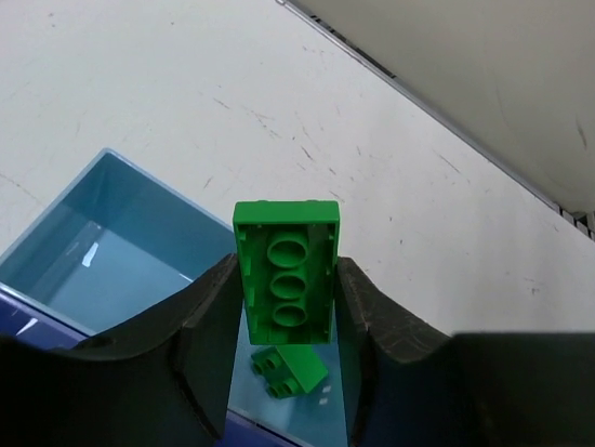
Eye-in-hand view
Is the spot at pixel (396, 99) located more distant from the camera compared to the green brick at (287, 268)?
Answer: yes
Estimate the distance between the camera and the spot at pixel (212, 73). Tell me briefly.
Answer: Maybe 34.5 centimeters.
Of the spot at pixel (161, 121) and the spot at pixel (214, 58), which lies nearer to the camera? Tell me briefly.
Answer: The spot at pixel (161, 121) is closer.
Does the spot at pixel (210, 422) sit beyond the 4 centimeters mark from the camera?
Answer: yes
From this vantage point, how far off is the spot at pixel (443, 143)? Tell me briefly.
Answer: 47.3 centimeters from the camera.
